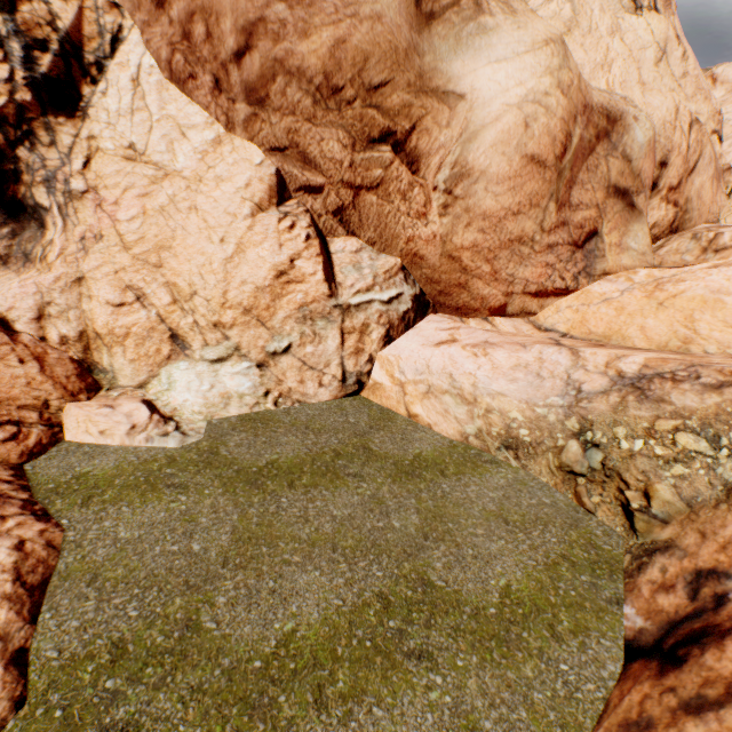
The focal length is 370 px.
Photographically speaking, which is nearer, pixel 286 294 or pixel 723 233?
pixel 286 294

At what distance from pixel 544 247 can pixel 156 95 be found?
37.6ft

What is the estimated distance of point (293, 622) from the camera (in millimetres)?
4383

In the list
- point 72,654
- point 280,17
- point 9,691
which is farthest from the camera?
point 280,17

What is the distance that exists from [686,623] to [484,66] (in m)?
11.6

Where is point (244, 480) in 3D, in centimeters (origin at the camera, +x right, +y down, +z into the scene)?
(-208, 197, 626)

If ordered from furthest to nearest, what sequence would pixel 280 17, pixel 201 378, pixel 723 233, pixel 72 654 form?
pixel 723 233, pixel 280 17, pixel 201 378, pixel 72 654

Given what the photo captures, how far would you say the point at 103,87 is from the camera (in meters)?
9.67

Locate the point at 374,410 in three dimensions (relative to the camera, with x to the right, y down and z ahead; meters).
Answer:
(0.22, 1.11, 9.24)

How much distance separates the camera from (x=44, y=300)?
806 cm

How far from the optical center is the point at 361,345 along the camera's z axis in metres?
9.62

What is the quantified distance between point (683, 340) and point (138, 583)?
36.8ft

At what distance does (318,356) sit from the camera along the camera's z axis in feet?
30.2

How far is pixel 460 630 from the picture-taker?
4613 mm

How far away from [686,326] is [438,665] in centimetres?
897

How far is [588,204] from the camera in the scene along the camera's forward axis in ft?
34.7

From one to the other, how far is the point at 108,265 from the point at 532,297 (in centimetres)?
1149

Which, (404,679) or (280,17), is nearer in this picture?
(404,679)

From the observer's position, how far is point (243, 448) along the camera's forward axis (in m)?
7.00

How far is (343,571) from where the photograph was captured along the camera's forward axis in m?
5.09

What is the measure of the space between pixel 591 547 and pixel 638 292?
7.39 m

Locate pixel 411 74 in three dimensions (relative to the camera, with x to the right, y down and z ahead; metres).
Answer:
(1.14, -7.34, 9.23)

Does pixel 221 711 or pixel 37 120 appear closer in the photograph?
pixel 221 711
